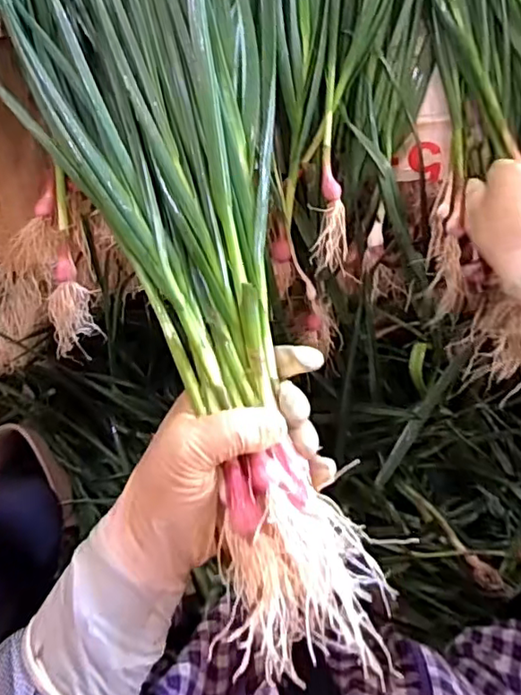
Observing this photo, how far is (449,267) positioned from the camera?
1.665 feet

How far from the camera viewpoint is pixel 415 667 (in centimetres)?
48.3

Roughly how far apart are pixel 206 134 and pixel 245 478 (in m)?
0.202

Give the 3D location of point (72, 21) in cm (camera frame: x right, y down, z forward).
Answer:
(-15.4, -26.9, 39.7)

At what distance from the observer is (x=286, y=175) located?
1.585 feet

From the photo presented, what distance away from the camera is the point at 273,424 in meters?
0.315

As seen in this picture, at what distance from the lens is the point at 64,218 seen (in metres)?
0.458

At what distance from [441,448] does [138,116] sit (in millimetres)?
487

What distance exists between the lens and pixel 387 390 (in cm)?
68.6

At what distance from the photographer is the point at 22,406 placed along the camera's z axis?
65.7 centimetres

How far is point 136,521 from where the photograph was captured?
1.056ft

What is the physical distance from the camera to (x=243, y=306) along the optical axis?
33.8 centimetres

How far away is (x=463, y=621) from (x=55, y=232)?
1.612 feet

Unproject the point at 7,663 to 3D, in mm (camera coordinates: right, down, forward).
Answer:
(-134, 152, 329)

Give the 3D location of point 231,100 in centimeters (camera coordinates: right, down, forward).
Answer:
(-2.0, -16.9, 35.4)
